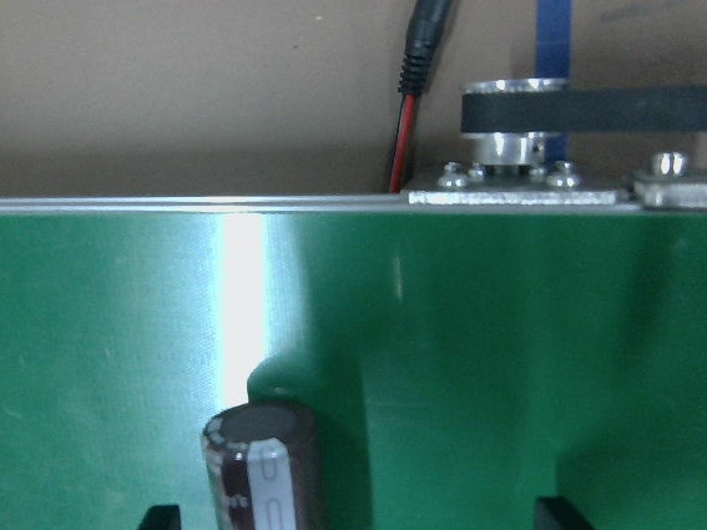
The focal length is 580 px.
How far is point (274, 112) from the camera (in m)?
0.207
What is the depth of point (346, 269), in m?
0.147
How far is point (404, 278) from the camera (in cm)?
14.3
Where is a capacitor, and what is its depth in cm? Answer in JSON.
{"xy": [259, 445], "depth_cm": 14.2}
